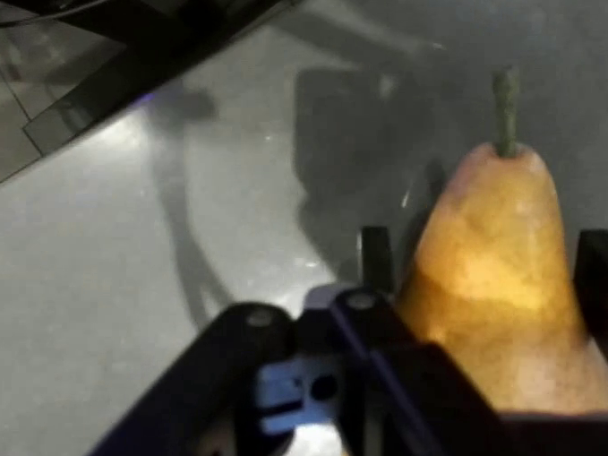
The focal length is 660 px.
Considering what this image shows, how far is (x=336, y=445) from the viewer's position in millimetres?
215

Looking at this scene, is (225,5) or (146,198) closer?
(146,198)

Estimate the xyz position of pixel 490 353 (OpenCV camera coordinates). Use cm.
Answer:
(3.7, 2.5, 12.9)

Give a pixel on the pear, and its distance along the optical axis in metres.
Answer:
(499,281), 0.129 metres

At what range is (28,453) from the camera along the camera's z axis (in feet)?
0.75

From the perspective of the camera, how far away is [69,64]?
3.899ft

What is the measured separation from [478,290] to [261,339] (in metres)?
0.05

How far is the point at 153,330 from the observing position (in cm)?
21.6

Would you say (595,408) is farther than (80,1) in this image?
No

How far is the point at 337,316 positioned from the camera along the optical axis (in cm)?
12.1

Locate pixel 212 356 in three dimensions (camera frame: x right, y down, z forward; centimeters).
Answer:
(-1.4, 2.0, 10.8)

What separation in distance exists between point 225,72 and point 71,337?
9.8cm

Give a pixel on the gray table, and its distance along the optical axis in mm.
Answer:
(91, 253), 214 mm

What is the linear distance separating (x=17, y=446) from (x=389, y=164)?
152 millimetres

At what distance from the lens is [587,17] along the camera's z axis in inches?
7.29

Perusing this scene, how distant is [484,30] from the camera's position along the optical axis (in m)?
0.19

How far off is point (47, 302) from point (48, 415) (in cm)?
3.7

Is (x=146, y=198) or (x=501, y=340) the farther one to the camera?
(x=146, y=198)

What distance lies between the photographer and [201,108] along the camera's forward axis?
0.20 metres
